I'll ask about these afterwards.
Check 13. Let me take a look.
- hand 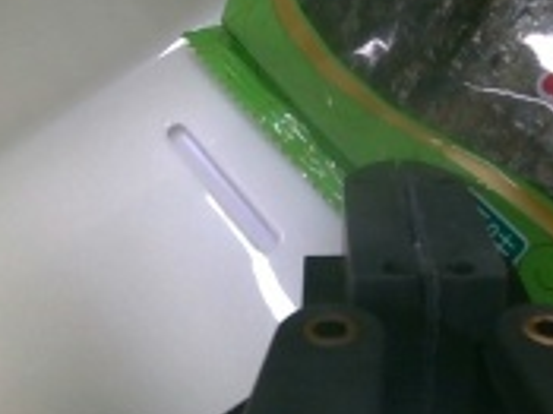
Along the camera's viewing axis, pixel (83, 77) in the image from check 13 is 14 cm out.
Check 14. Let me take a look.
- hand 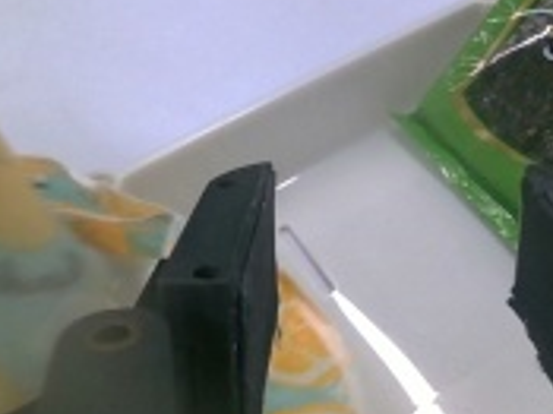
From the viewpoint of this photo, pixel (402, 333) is 21 cm away.
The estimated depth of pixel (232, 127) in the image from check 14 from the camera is 23 cm.
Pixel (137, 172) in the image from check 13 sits 13 cm from the camera.
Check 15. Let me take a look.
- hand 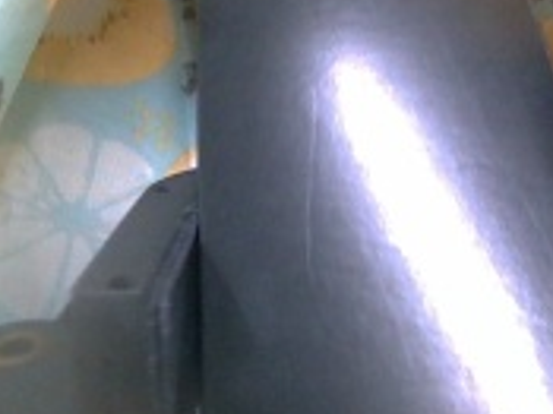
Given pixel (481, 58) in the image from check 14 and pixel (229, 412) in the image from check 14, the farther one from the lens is pixel (481, 58) in the image from check 14.
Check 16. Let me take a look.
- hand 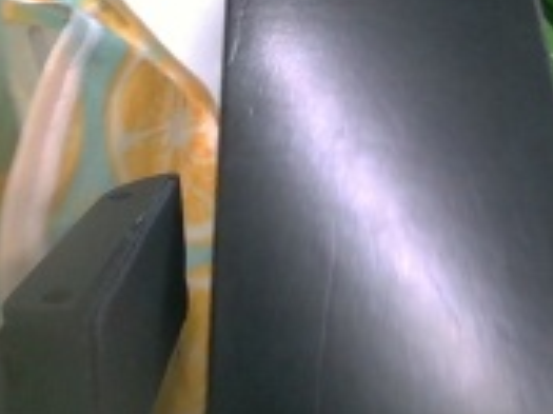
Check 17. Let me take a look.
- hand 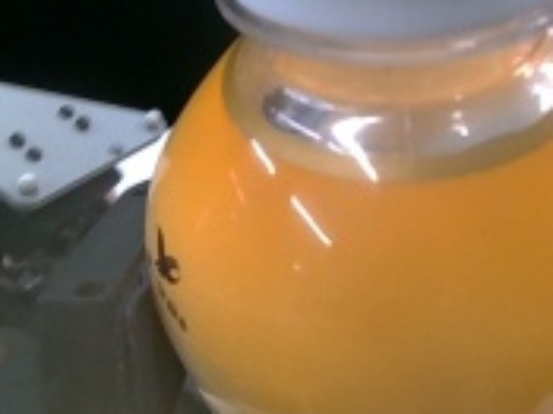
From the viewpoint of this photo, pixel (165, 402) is 8 cm away.
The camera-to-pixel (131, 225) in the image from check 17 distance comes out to 9 cm.
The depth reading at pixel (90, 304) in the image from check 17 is 7 cm.
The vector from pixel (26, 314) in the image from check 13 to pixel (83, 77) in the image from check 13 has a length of 5 cm.
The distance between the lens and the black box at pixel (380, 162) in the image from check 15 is 9 cm.
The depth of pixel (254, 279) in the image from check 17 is 6 cm.
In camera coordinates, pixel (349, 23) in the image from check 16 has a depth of 9 cm.
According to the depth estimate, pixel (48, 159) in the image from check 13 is 14 cm from the camera.
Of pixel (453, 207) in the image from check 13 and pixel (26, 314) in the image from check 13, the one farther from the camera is pixel (26, 314) in the image from check 13.
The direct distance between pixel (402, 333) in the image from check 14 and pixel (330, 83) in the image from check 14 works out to 9 cm.
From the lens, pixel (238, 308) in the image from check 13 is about 11 cm away.
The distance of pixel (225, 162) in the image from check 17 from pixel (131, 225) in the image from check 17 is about 3 cm.
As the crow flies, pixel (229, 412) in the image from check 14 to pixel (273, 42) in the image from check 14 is 26 cm.
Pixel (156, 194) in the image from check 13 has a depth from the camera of 13 cm.
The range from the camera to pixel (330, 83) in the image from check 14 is 24 cm.
